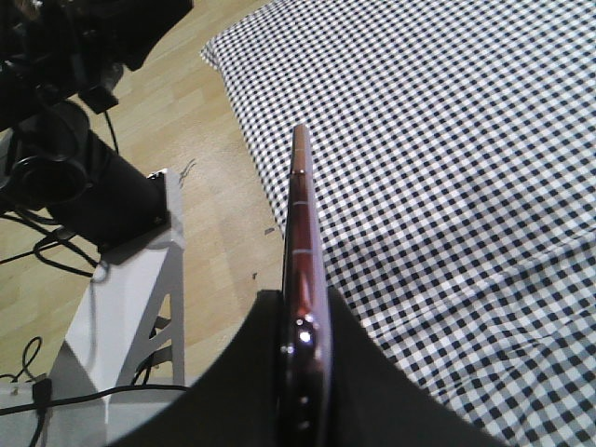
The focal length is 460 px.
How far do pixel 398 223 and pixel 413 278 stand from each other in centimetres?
9.3

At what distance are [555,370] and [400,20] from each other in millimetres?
675

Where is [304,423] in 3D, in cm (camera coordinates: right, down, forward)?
(0.1, 3.9, 8.4)

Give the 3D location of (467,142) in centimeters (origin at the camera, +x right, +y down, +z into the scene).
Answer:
(26.4, -10.6, 72.0)

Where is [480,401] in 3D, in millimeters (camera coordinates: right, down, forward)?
(204, 214, 518)

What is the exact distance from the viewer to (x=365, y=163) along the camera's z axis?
77.1cm

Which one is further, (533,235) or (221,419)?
(533,235)

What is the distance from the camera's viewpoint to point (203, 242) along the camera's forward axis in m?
1.53

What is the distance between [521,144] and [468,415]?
1.293ft

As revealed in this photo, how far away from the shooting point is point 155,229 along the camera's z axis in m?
0.53

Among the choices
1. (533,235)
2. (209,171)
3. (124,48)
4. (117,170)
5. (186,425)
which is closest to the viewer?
(186,425)

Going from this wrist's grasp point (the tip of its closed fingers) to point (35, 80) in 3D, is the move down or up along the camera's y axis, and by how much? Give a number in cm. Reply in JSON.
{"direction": "up", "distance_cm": 12.6}

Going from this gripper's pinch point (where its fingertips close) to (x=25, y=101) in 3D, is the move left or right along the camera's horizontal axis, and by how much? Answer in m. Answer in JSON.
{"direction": "left", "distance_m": 0.207}

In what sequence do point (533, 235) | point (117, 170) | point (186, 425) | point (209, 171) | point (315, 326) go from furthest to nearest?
point (209, 171) > point (533, 235) > point (117, 170) > point (315, 326) > point (186, 425)

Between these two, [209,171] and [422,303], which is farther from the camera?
[209,171]

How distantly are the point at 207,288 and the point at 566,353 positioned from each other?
108.9cm

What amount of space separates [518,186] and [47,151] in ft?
1.92

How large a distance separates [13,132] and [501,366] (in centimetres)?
54.2

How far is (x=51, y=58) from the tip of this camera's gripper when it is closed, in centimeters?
31.2

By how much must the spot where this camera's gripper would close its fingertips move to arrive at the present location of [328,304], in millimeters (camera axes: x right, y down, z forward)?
(7, -9, -19)

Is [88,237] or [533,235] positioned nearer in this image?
[88,237]

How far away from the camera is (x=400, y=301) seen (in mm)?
627

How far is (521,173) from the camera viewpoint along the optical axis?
664 mm

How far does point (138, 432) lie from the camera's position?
5.9 cm

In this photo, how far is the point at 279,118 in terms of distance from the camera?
0.90m

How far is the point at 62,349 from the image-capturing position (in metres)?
0.43

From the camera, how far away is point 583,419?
1.506 feet
